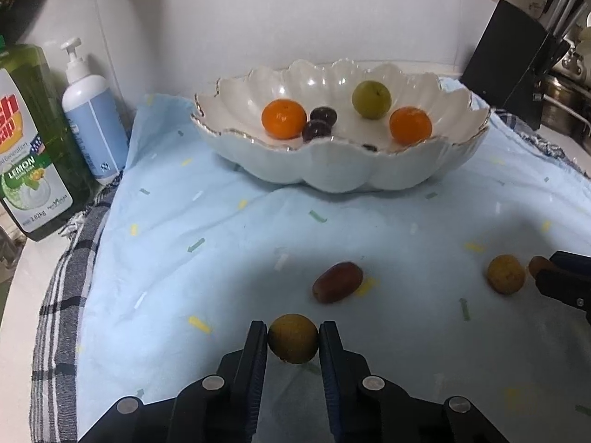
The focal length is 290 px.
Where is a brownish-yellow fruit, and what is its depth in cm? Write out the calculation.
Location: (292, 334)
Endpoints: (293, 313), (293, 363)
Apparent size = 363 - 313 = 50 px
Physical size ~ 2.1 cm
Distance = focal length * physical size / apparent size = 290 * 2.1 / 50 = 12.2 cm
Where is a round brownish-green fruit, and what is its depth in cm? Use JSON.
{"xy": [372, 97], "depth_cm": 28.3}
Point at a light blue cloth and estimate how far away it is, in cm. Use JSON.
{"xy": [522, 357], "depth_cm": 11.9}
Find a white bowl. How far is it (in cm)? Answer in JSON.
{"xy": [338, 164], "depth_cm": 16.0}
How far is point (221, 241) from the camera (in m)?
0.19
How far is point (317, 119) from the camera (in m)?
0.28
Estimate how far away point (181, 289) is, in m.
0.17
